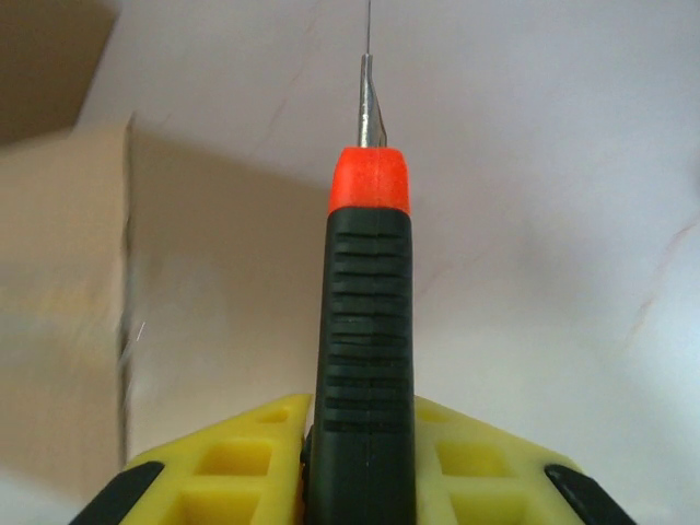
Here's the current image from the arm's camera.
- Pick the nearer of the utility knife located at (366,361) and the thin bared blade located at (369,30).
= utility knife
- Could you estimate how far the point at (181,461) is from the camera (cm)? Digits only.
= 6.5
- Please tell me the depth of the point at (560,261) as seen from the camera. [cm] Digits only.
= 22.5
- What's the z-distance of the point at (142,88) from the camera (cm)? Digits only.
= 38.6
- depth from camera for the point at (623,155)
[cm] Digits only.
= 21.2
- What's the depth to the point at (525,167) (cm)? Digits only.
= 23.4
- Work out how far the point at (479,313) is from the camera's viewpoint. [cm] Digits only.
= 24.5
